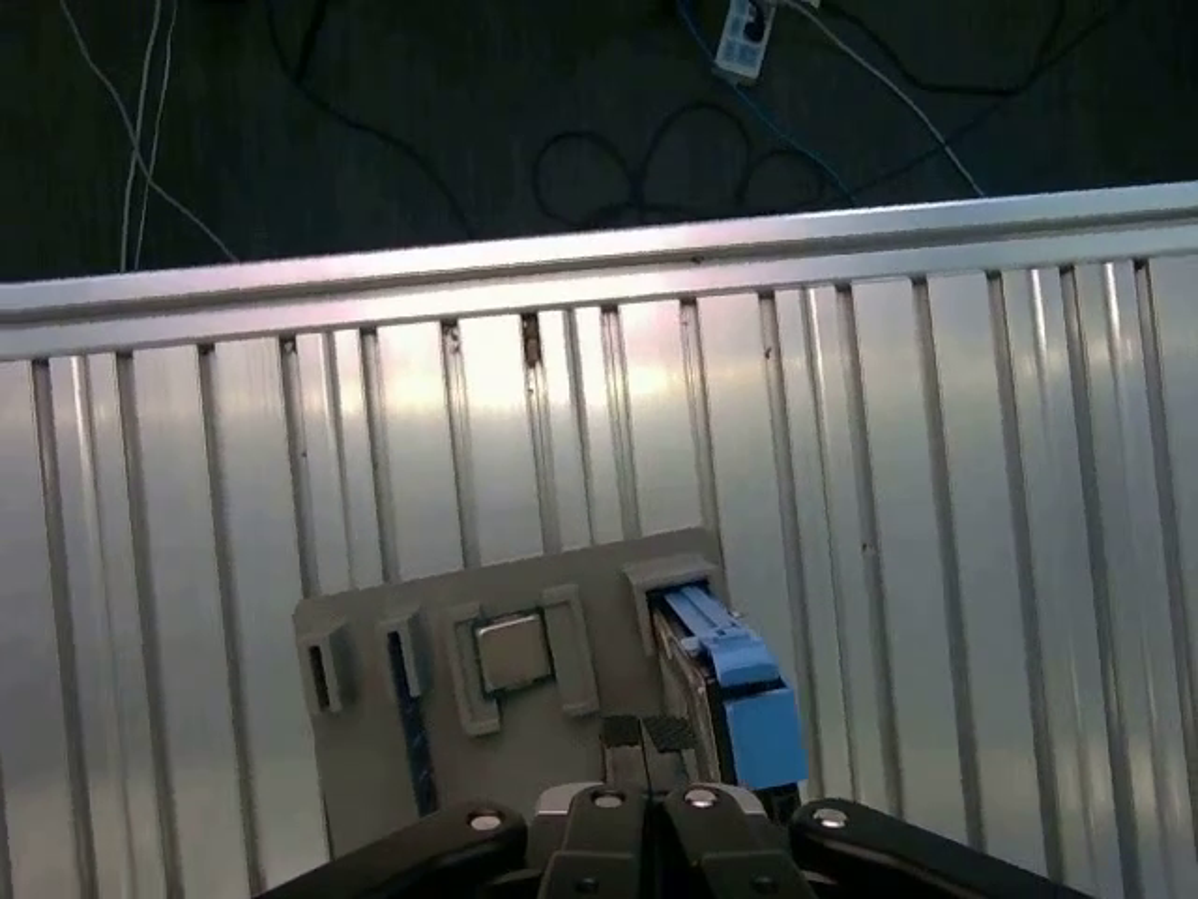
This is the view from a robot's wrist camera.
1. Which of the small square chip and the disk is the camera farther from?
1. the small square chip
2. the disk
1. the small square chip
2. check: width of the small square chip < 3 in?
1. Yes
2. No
1. Yes
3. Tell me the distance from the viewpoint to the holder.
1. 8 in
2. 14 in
2. 14 in
